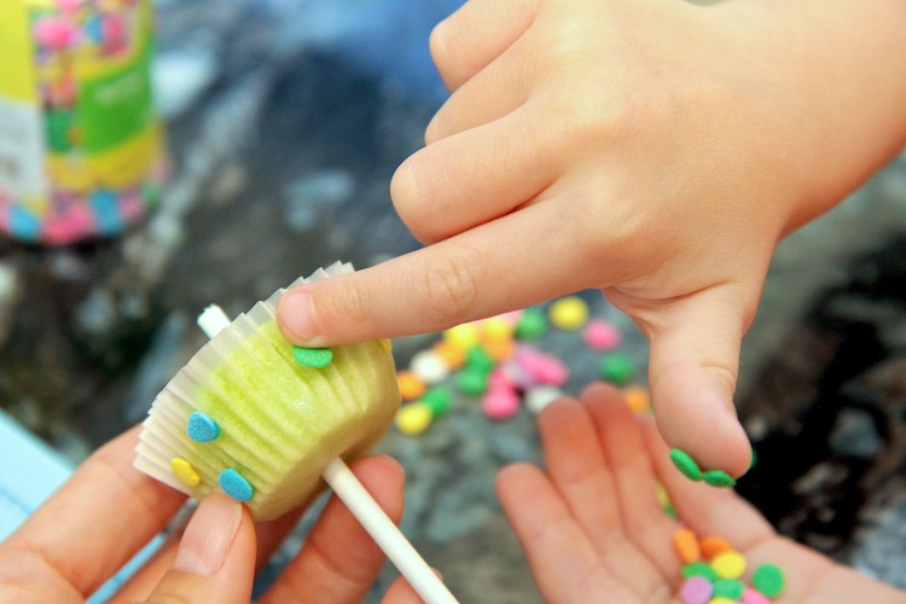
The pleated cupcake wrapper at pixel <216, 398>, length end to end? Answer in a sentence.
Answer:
Measured end to end, the pleated cupcake wrapper at pixel <216, 398> is approximately 4.6 cm.
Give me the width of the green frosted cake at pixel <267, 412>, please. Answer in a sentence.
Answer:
To grasp the green frosted cake at pixel <267, 412>, the gripper must open about 4.5 cm.
